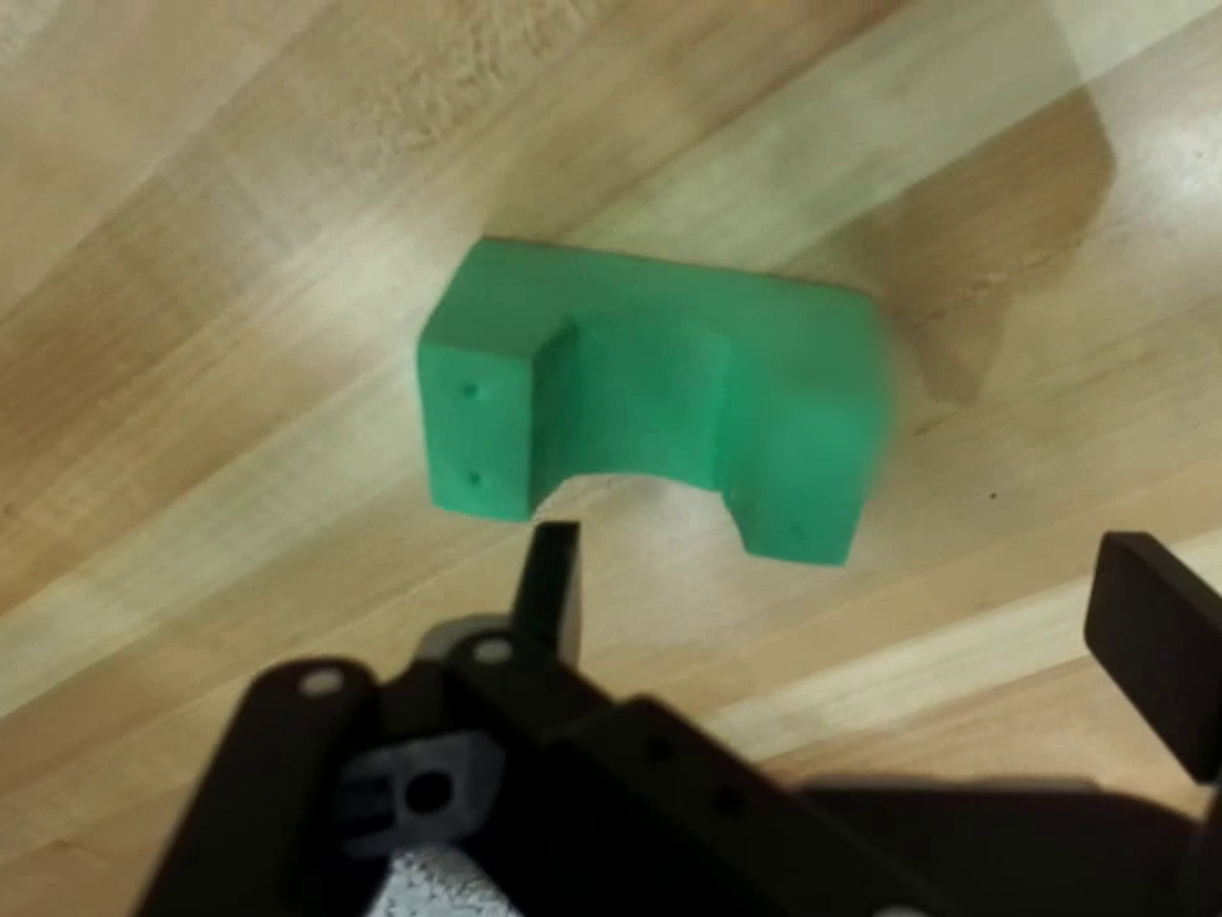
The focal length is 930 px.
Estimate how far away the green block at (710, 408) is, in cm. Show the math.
Actual span ≈ 7.6 cm
Edges: (417, 367), (887, 433)
Span in pixels = √((887 − 417)² + (433 − 367)²) = 475 px
Depth = focal length × actual span / span in pixels = 930 × 7.6 / 475 = 14.9 cm
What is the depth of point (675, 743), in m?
0.090
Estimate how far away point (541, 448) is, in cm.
16.1
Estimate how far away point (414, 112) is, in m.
0.163
